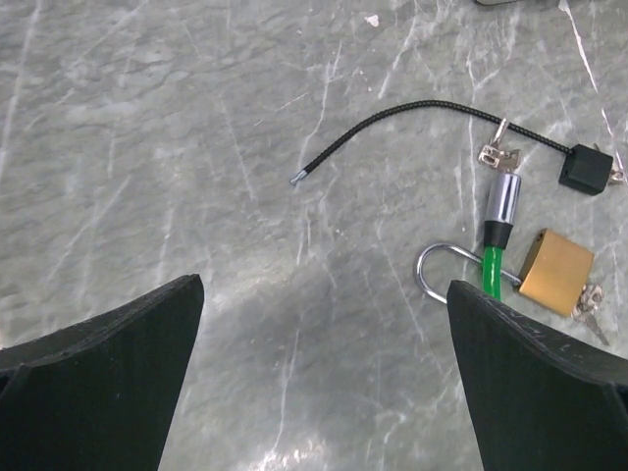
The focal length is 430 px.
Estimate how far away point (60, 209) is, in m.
0.308
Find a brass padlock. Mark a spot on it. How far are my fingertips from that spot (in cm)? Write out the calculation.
Where the fingertips would meet: pixel (325, 288), depth: about 14.9 cm
Brass padlock: pixel (555, 270), depth: about 32.9 cm
Ahead = object depth - fingertip depth = 32.9 - 14.9 = 18.0 cm
Right of the fingertips: about 17.3 cm
Down from the fingertips: about 0.8 cm
Distance = sqrt(ahead^2 + right^2 + down^2) = sqrt(18.0^2 + 17.3^2 + 0.8^2) = 25.0 cm
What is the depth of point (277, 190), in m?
0.327
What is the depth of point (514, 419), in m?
0.091
